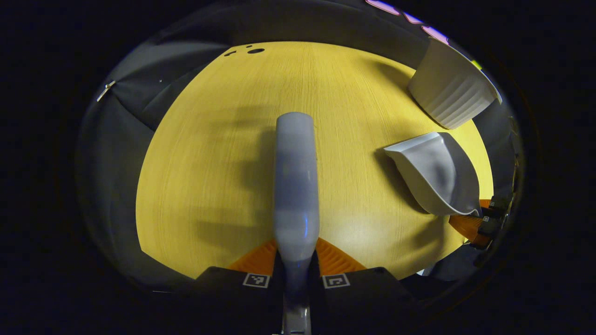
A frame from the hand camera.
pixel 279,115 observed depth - 21 cm
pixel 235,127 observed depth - 20 cm
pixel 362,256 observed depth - 15 cm
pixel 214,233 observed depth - 15 cm
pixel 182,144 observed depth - 19 cm
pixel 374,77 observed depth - 27 cm
